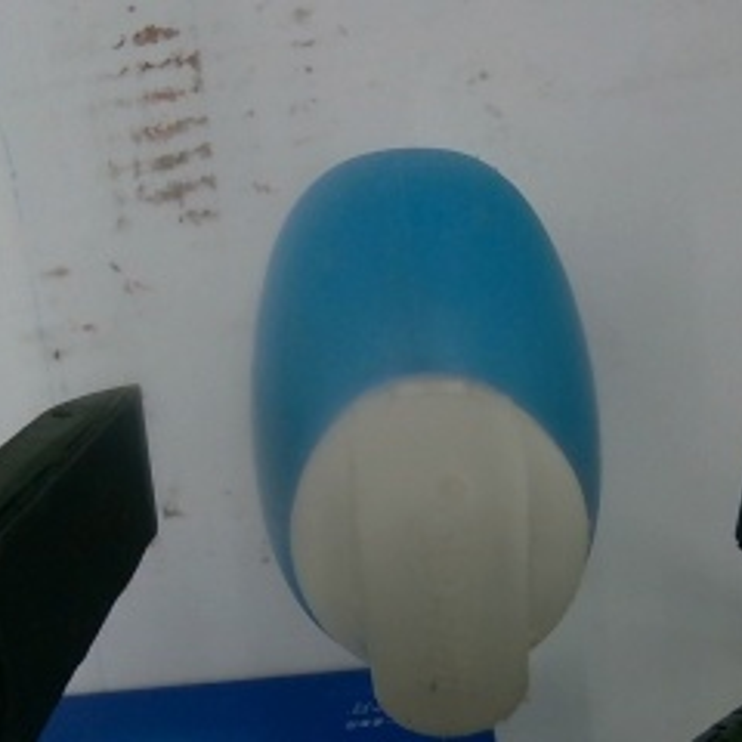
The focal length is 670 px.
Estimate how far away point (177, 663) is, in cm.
26.8
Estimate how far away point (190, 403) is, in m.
0.255
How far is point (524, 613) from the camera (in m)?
0.066
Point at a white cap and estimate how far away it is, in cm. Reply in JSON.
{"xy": [437, 517], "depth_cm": 6.5}
